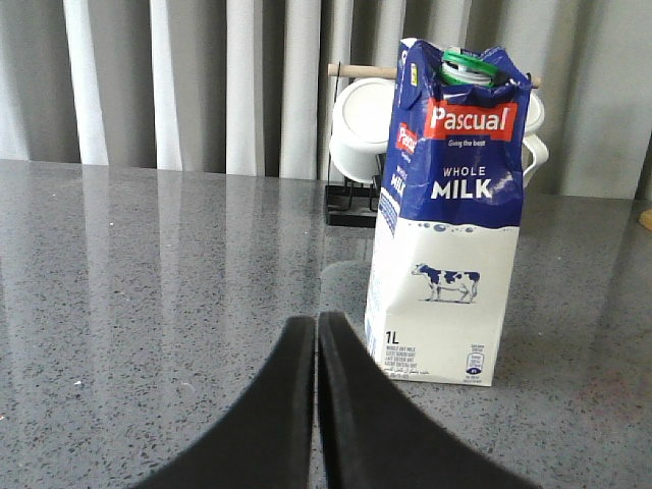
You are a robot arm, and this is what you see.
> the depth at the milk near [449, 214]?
26.7 cm
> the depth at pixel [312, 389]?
8.9 cm
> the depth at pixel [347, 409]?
7.4 cm
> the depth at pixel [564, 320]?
40.5 cm
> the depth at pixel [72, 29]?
70.0 cm
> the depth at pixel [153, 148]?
79.8 cm
